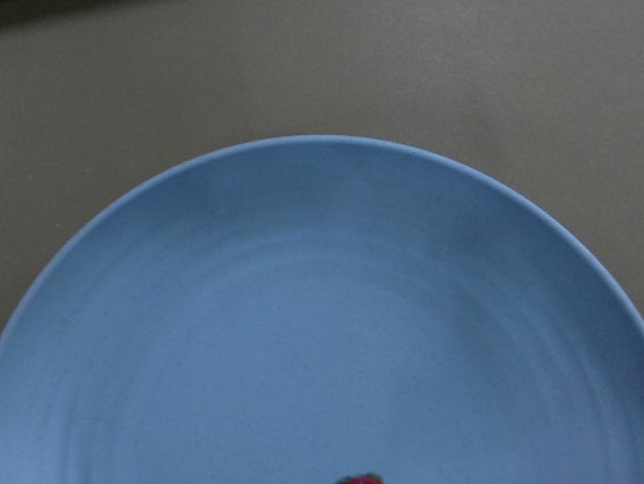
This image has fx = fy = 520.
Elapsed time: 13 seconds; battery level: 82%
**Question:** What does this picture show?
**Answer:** It shows a mostly empty blue plate on a grey-brown surface, with a bit of something red and green at the bottom edge.

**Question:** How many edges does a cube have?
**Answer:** A cube has 12 edges.

**Question:** The spot at pixel (x=529, y=240) and the spot at pixel (x=186, y=115): how much farther off is the second one? Give it in m.
**Answer:** 0.034

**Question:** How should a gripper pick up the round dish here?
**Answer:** Grip the rim and keep it level.

**Question:** What's the distance to the spot at pixel (x=79, y=96) from the camera position? Give it in m.
**Answer:** 0.210

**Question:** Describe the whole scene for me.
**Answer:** A round blue plate with fine dark speckles sits on a plain grey-brown surface. Most of the plate is empty, but a small red and green object is just visible at the bottom edge of the picture. The lighting is rather dim.

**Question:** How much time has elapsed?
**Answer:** The elapsed time is 13 seconds.

